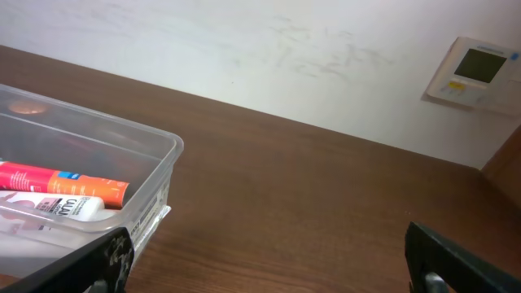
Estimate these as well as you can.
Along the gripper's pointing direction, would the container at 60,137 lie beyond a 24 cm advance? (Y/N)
N
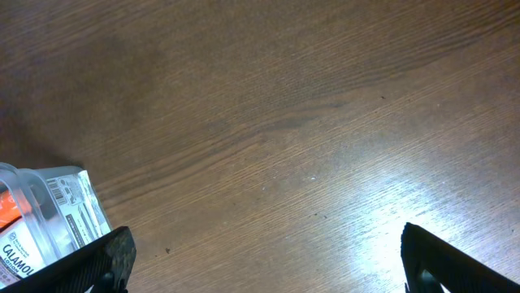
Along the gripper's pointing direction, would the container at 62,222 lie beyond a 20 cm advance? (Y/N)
N
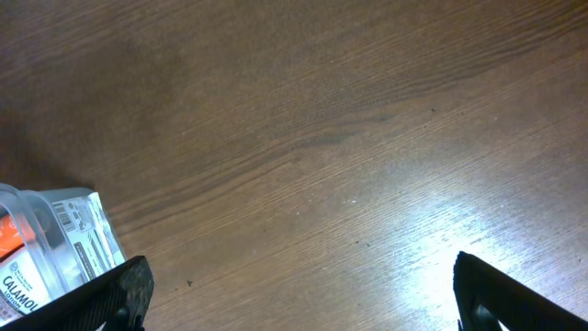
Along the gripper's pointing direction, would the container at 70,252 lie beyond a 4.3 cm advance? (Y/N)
Y
